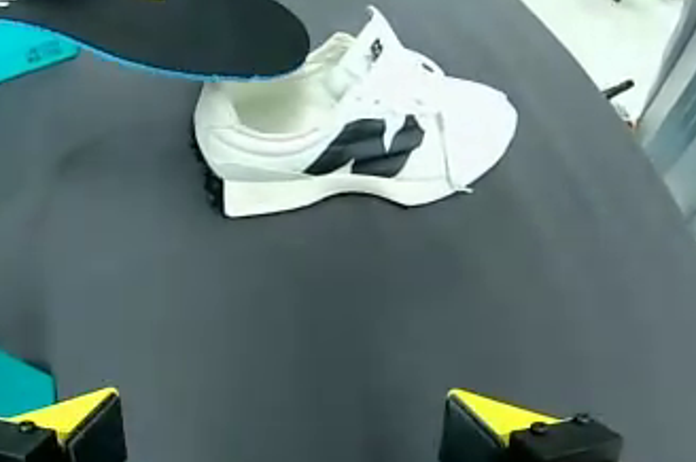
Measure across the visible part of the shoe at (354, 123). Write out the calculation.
Real size: about 13.1 cm
Opposite edges: (327, 42), (378, 195)
Apparent size = sqrt((378 - 327)^2 + (195 - 42)^2) = 161 px
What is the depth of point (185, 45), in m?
0.25
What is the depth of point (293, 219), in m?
0.37
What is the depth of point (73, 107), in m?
0.46
